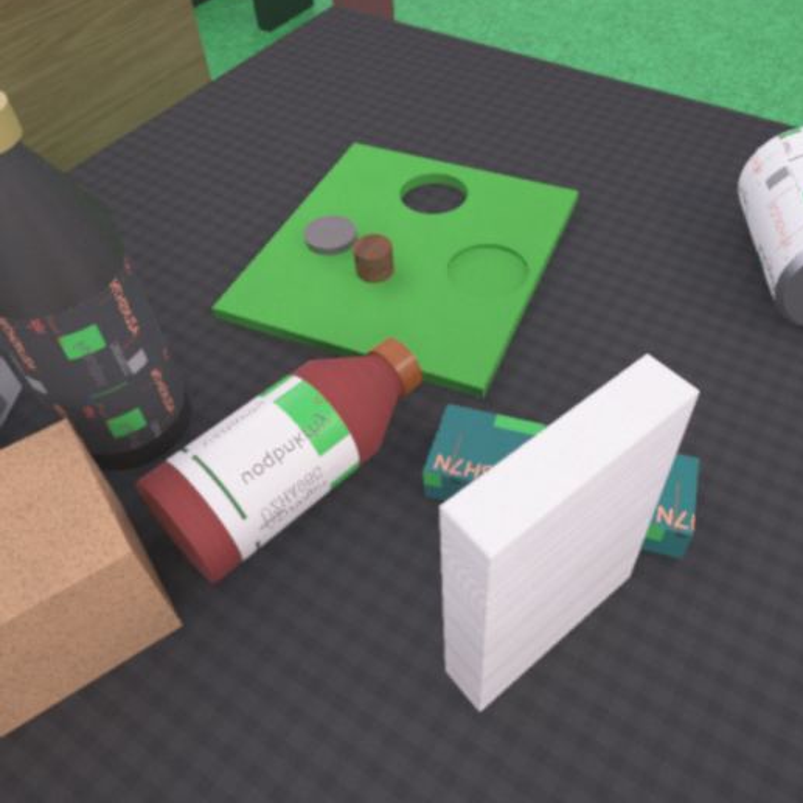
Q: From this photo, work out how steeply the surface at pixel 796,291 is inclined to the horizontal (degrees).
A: 90
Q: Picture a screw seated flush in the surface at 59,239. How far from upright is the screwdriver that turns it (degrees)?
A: 62
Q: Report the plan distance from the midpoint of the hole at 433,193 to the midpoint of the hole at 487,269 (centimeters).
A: 9.0
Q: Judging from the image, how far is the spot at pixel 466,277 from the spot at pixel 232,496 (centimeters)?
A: 22.2
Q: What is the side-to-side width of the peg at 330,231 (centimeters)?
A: 3.5
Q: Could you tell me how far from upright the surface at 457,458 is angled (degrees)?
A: 90
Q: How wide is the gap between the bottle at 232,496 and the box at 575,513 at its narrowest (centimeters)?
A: 9.3
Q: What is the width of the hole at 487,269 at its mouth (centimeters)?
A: 5.2
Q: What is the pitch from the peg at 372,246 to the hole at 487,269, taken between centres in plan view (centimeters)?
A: 7.2
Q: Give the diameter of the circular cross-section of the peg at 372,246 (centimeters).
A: 2.5
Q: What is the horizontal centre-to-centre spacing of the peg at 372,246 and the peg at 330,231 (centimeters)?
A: 4.5
